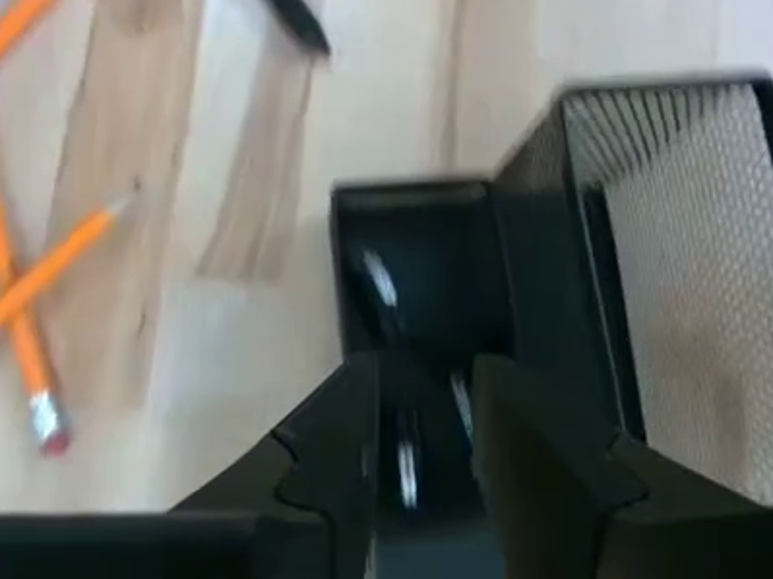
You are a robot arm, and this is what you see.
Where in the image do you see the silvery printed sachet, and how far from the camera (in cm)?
I don't see a silvery printed sachet.

Any organizer in view? Return a boolean.
True

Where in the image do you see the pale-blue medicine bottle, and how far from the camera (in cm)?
I can't spot any pale-blue medicine bottle.

